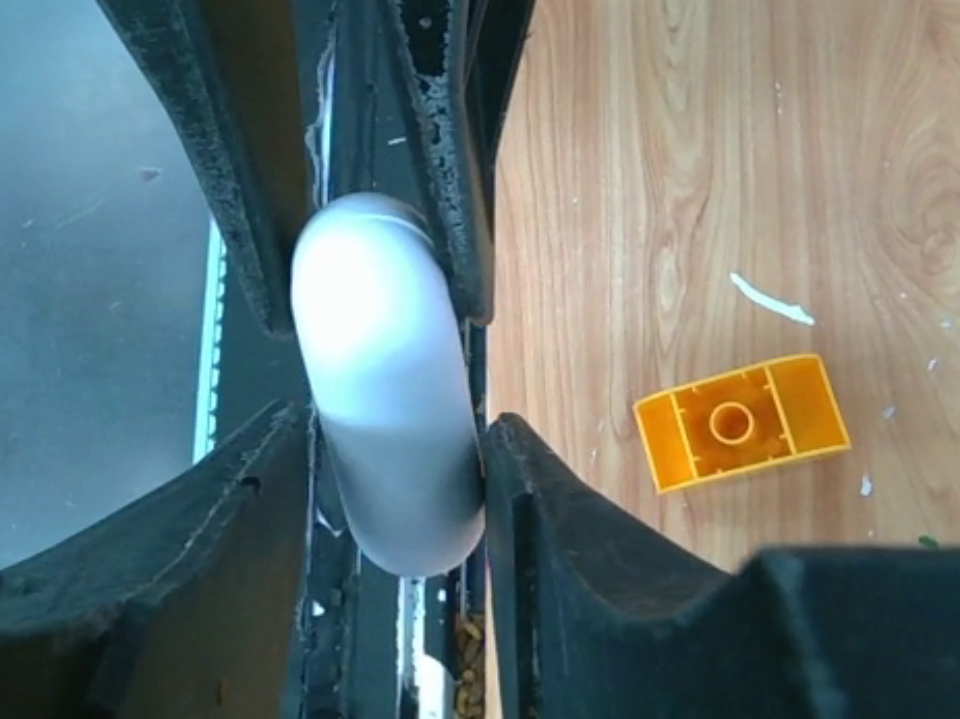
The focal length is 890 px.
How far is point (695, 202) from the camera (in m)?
0.340
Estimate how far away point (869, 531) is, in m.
0.295
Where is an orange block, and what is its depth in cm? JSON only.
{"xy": [751, 419], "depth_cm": 27.8}
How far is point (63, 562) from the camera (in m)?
0.085
